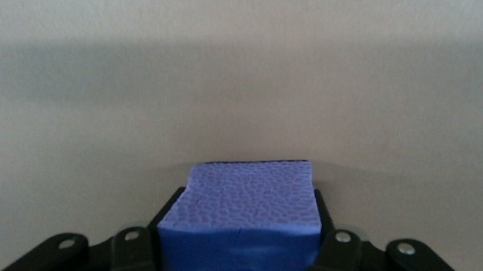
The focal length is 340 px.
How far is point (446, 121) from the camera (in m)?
0.16
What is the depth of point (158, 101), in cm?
16.8
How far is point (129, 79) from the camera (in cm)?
16.7
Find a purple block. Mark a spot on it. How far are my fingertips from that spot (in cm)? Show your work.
Where the fingertips would meet: pixel (248, 215), depth ≈ 16.4 cm
Purple block: pixel (241, 232), depth ≈ 11.6 cm
Forward = object depth - fingertip depth = 11.6 - 16.4 = -4.8 cm
Right of the fingertips ≈ 0.1 cm
Down from the fingertips ≈ -1.3 cm
Total distance = √(forward² + right² + down²) = √((-4.8)² + 0.1² + (-1.3)²) = 5.0 cm
